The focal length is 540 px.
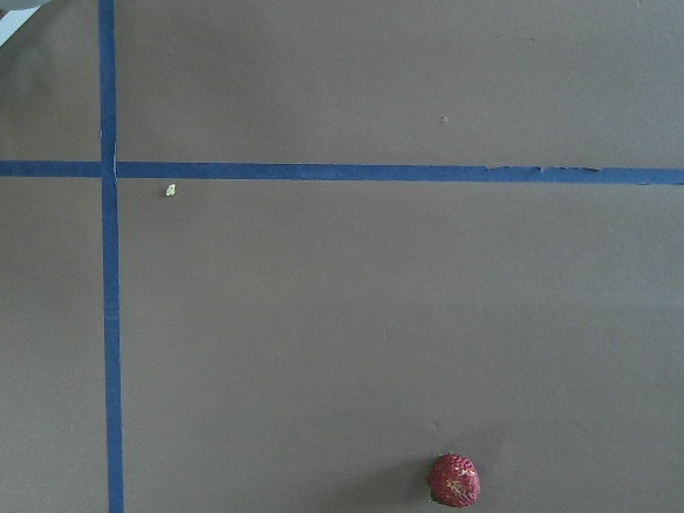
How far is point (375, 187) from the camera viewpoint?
33.4cm

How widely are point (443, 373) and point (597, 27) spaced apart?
229mm

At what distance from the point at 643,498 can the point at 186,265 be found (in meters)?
0.325

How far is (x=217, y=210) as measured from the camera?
0.337m

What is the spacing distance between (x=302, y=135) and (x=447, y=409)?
0.194 meters

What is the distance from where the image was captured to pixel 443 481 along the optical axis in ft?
1.051

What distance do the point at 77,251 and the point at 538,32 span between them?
1.022ft

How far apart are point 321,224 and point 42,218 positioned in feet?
0.568

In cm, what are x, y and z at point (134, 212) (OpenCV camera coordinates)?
(-12.9, -2.7, 33.8)

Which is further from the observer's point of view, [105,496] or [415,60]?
[105,496]

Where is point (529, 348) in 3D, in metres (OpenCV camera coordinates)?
(0.117, 0.057, 0.340)

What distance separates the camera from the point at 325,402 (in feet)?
1.131

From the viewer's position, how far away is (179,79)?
331mm

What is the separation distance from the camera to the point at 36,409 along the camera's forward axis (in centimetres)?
34.8

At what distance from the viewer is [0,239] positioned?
1.115ft

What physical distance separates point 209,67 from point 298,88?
5.5cm

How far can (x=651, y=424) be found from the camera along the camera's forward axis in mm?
342

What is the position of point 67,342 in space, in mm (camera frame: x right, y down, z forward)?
(-173, 54, 344)

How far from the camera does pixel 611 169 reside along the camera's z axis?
331 millimetres
